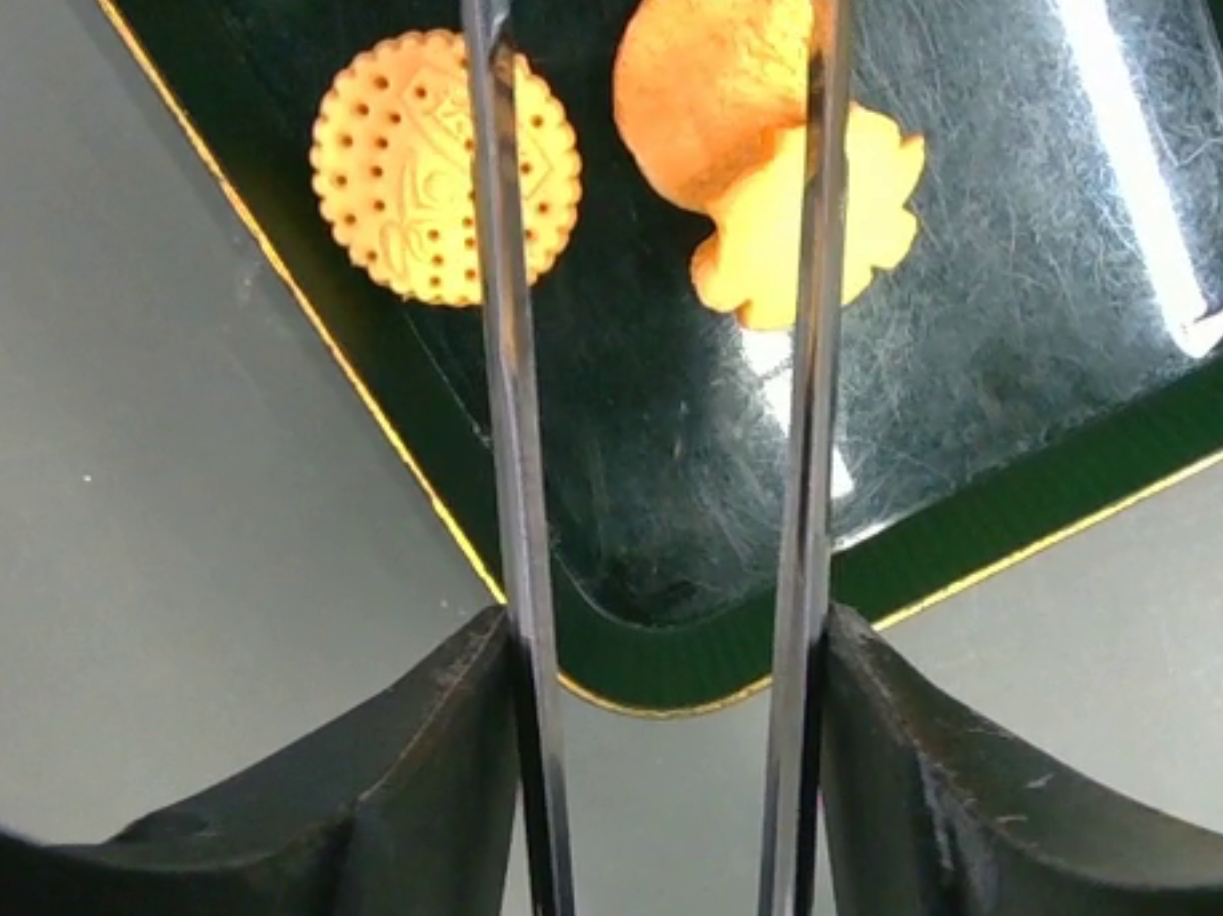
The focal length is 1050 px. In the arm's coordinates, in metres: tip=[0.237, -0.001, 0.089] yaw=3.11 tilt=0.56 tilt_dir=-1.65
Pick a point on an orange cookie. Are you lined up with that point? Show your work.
Orange cookie: pixel (708, 84)
Spot straight below the gripper: (658, 482)
Error right in the image: about 0.009 m
Error up in the image: about 0.077 m
Image right, in the arm's axes = (cos(yaw), sin(yaw)) = (cos(3.11), sin(3.11)) = (-1.000, 0.032)
Image up, in the arm's axes = (-sin(yaw), cos(yaw)) = (-0.032, -1.000)
Move = error right * image right + error up * image up = 0.009 * (-1.000, 0.032) + 0.077 * (-0.032, -1.000) = (-0.011, -0.077) m
Goal = tip + move = (0.237, -0.001) + (-0.011, -0.077) = (0.226, -0.078) m
Length of the move = sqrt((-0.011)^2 + (-0.077)^2) = 0.078 m
Lined up (within 0.02 m)? 0.078 >= 0.02, so no
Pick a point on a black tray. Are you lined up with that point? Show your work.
Black tray: pixel (1106, 311)
Spot straight below the gripper: (658, 482)
Error right in the image: about 0.091 m
Error up in the image: about 0.035 m
Image right, in the arm's axes = (cos(yaw), sin(yaw)) = (cos(3.11), sin(3.11)) = (-1.000, 0.032)
Image up, in the arm's axes = (-sin(yaw), cos(yaw)) = (-0.032, -1.000)
Move = error right * image right + error up * image up = 0.091 * (-1.000, 0.032) + 0.035 * (-0.032, -1.000) = (-0.092, -0.032) m
Goal = tip + move = (0.237, -0.001) + (-0.092, -0.032) = (0.145, -0.033) m
Length of the move = sqrt((-0.092)^2 + (-0.032)^2) = 0.097 m
Lined up (within 0.02 m)? 0.097 >= 0.02, so no
